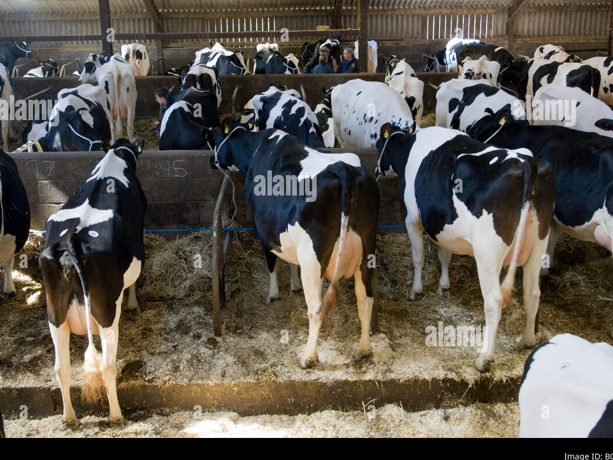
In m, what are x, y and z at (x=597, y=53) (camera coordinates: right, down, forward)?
(9.49, -5.79, 19.87)

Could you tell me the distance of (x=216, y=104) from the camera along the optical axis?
32.2 ft

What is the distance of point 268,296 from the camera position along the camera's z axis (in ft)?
19.4

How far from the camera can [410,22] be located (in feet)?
71.7

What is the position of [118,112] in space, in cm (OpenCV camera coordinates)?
(-322, -202, 1015)

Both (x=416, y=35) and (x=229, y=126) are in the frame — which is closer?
(x=229, y=126)

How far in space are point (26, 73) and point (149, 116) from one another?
6.71 m

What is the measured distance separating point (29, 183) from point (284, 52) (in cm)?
1504

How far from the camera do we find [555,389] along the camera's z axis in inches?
97.1

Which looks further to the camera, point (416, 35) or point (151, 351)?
point (416, 35)

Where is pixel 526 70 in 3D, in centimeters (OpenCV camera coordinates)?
(464, -338, 1281)

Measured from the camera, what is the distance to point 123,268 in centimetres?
431

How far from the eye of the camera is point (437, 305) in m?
5.82

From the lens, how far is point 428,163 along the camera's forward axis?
5.45 meters

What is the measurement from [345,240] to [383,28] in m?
19.0

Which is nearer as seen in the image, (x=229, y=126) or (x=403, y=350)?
(x=403, y=350)

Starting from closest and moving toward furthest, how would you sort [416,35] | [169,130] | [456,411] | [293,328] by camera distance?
[456,411]
[293,328]
[169,130]
[416,35]

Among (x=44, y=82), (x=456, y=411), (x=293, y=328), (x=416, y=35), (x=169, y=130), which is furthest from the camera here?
(x=416, y=35)

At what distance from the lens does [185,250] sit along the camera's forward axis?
6.39m

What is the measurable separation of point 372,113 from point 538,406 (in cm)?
623

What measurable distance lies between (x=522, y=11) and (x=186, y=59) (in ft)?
40.7

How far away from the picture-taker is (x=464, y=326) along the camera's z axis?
5.43 m

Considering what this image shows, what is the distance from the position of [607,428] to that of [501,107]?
682 centimetres
